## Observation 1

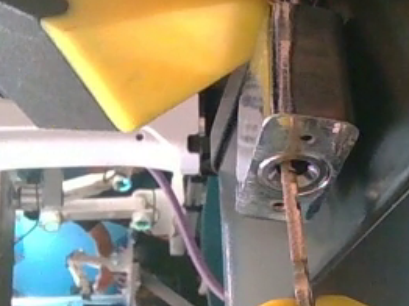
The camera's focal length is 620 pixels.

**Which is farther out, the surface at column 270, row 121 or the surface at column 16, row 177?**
surface at column 16, row 177

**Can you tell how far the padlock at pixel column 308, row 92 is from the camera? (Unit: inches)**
4.0

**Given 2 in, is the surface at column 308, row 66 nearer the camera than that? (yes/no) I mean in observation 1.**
No.

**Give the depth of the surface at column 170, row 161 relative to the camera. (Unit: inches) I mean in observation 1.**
18.1

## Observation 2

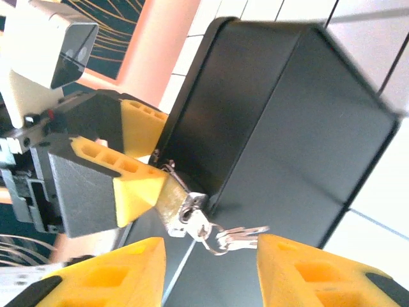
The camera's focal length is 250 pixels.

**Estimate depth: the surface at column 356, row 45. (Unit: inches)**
11.1

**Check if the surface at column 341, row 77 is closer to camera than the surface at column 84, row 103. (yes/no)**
Yes.

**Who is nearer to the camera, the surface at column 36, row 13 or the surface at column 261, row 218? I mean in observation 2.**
surface at column 36, row 13

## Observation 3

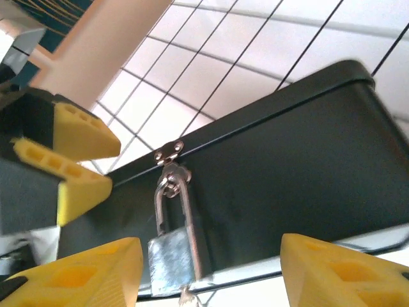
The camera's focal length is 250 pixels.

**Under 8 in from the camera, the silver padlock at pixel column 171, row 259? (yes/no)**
Yes.

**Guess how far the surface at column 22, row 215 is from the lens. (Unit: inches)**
5.8

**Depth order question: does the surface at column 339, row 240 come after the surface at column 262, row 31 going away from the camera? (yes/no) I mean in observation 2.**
Yes.

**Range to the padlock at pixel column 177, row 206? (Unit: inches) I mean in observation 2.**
5.6

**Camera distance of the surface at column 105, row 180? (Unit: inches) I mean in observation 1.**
55.3

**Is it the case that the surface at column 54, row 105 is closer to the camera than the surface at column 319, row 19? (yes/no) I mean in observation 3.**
Yes.

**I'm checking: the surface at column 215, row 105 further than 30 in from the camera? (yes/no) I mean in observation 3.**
No.

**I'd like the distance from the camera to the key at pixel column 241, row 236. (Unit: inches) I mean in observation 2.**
5.8

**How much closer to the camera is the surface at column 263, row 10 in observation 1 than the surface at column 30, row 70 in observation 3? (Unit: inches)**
17.5

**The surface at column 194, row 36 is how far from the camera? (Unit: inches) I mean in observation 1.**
4.5

